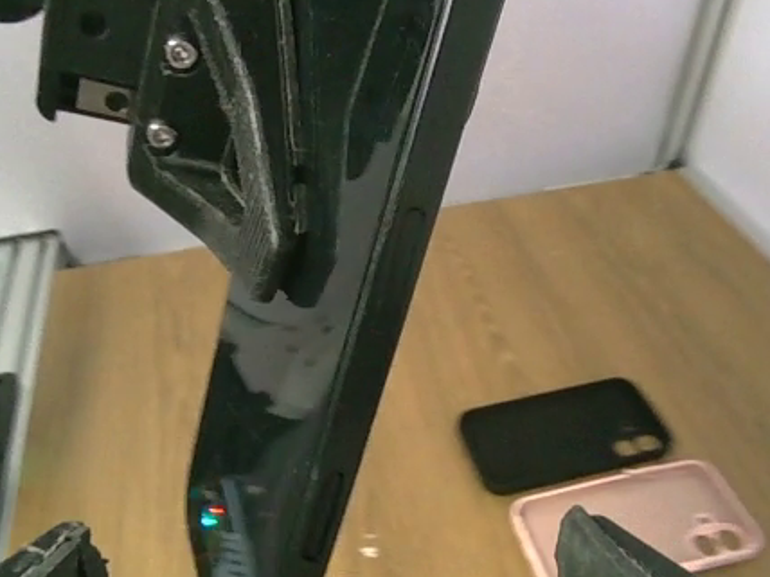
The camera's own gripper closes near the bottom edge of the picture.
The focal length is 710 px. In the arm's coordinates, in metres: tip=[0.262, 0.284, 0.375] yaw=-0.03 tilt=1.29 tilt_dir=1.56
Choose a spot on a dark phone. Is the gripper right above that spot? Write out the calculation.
Dark phone: at (396, 0)
Going straight down, the gripper lands: below the image
Error right in the image ~ 0.011 m
Error up in the image ~ 0.054 m
Image right, in the arm's axes = (cos(yaw), sin(yaw)) = (cos(-0.03), sin(-0.03)) = (1.000, -0.030)
Image up, in the arm's axes = (-sin(yaw), cos(yaw)) = (0.030, 1.000)
Move = error right * image right + error up * image up = 0.011 * (1.000, -0.030) + 0.054 * (0.030, 1.000) = (0.013, 0.054) m
Target = tip + move = (0.262, 0.284) + (0.013, 0.054) = (0.275, 0.338) m
Distance to move = sqrt(0.013**2 + 0.054**2) = 0.056 m
Lined up (within 0.02 m)? 0.056 >= 0.02, so no
